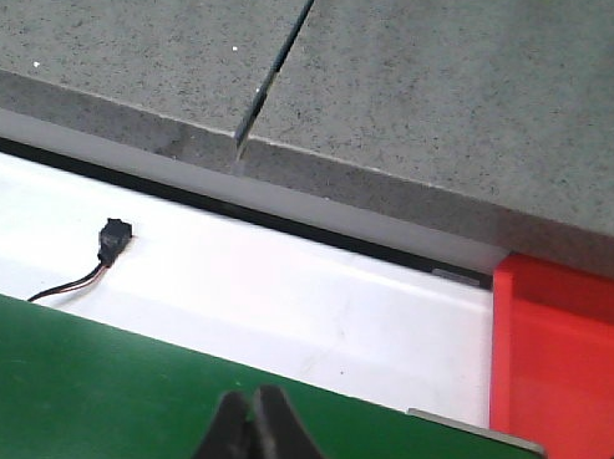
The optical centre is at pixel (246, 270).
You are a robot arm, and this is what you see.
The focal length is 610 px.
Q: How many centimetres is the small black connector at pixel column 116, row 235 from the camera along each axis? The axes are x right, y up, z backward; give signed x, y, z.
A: [-10.3, 2.8, -48.8]
